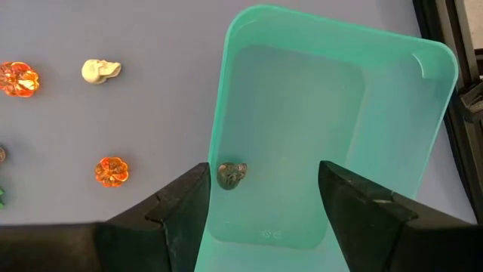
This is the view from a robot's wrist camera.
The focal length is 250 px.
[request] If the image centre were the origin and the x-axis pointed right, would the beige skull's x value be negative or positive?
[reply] negative
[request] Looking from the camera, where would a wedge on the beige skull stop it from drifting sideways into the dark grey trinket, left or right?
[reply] right
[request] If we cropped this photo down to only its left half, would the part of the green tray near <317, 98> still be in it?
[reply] no
